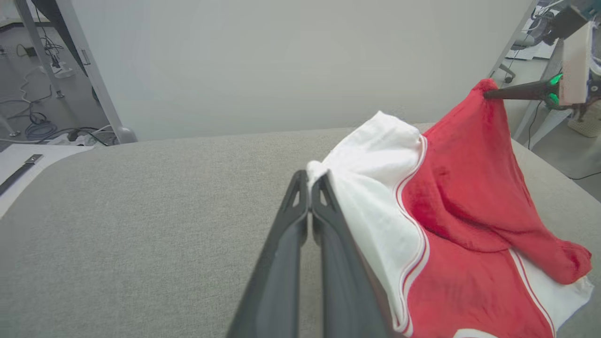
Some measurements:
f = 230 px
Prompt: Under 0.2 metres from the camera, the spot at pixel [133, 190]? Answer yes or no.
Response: No

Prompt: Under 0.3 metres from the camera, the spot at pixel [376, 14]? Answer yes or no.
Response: No

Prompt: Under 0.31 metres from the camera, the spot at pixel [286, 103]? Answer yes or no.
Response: No

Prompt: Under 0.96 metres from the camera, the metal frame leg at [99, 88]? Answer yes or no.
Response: Yes

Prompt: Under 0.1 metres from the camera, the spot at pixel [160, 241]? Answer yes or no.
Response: No

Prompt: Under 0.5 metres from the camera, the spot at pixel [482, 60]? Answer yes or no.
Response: No

